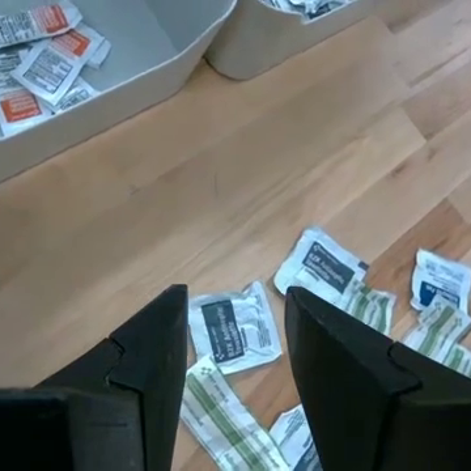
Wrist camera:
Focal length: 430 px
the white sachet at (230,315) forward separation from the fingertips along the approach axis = 14 cm
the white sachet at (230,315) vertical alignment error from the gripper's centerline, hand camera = 8 cm down
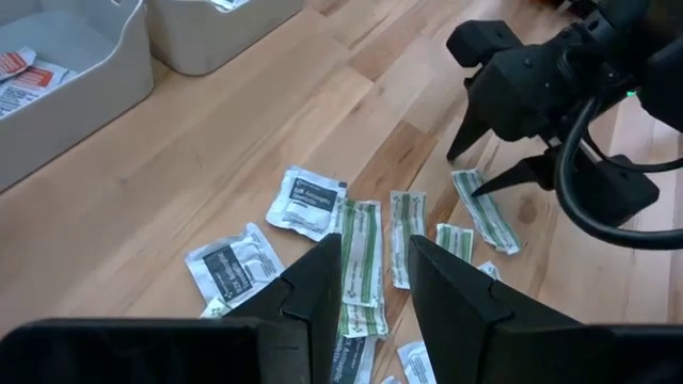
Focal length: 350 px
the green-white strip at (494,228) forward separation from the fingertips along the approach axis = 19 cm
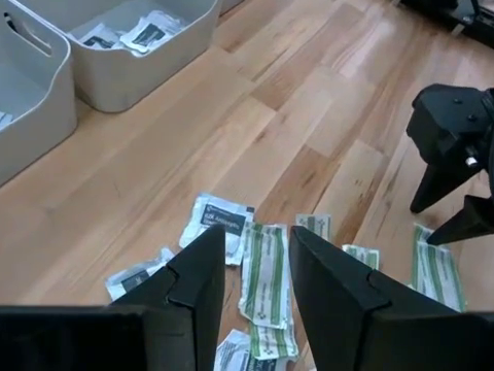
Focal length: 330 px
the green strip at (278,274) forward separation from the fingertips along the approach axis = 13 cm
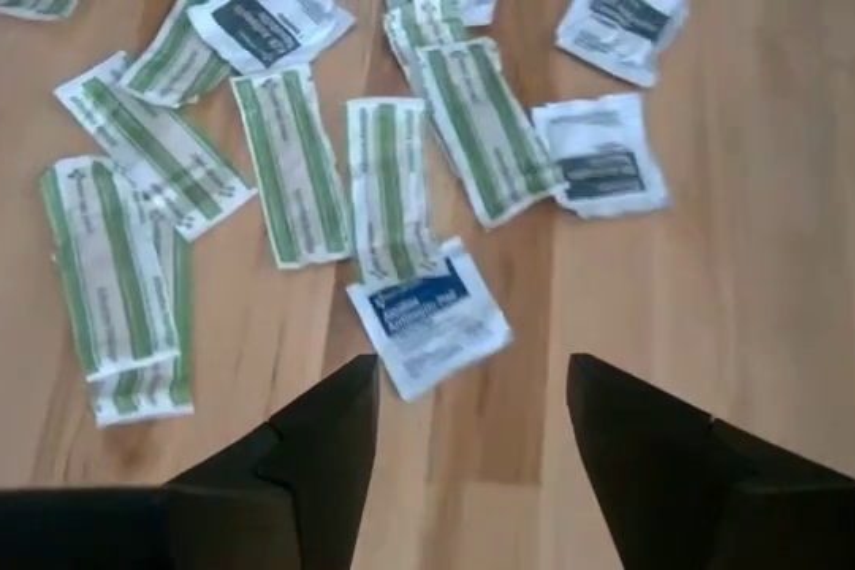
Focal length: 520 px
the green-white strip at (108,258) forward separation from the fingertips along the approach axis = 9 cm
